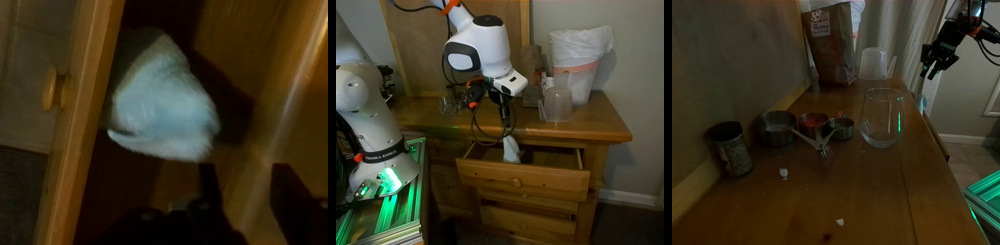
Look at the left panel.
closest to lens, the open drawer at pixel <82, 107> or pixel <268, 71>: pixel <268, 71>
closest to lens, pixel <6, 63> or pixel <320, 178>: pixel <320, 178>
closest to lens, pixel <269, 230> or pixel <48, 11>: pixel <269, 230>
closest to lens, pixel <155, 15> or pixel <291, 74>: pixel <291, 74>
